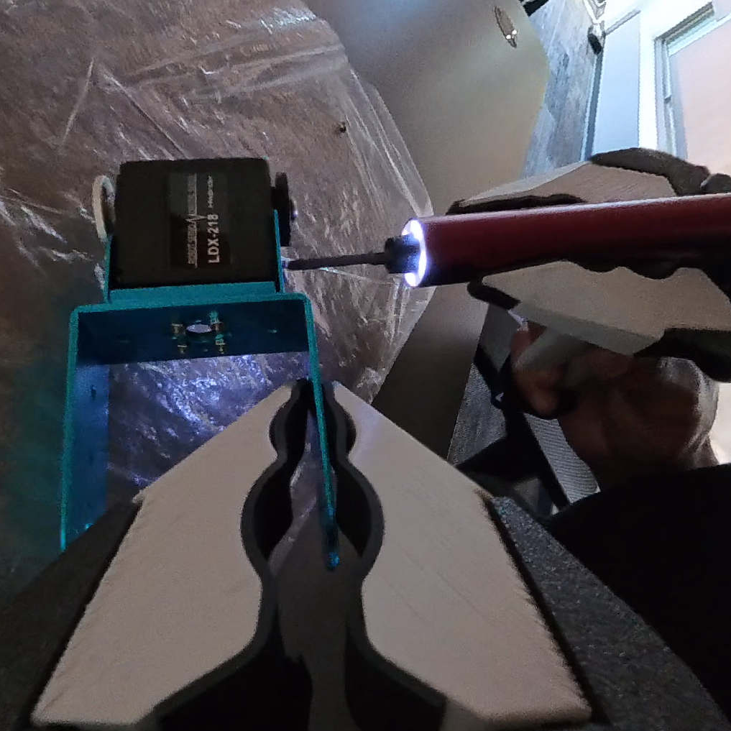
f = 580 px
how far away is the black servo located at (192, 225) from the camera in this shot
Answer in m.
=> 0.152
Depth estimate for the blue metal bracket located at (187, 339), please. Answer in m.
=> 0.146
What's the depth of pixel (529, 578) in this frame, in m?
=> 0.080
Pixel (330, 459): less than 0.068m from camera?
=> No.
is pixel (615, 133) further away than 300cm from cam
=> Yes.
